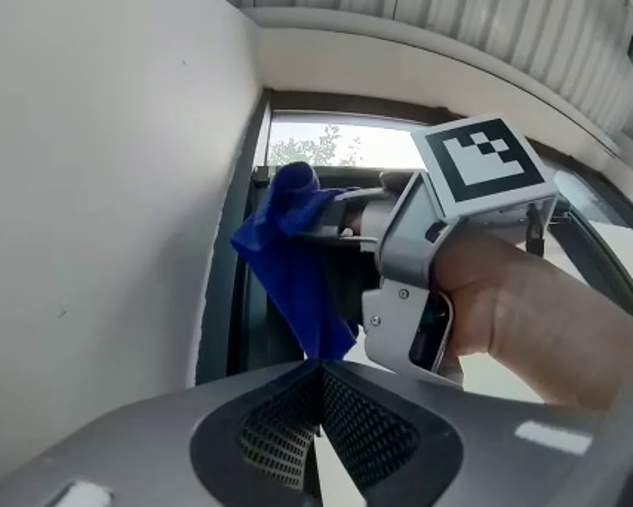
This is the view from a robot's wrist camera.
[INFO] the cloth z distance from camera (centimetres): 16.8
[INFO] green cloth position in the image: No green cloth visible.
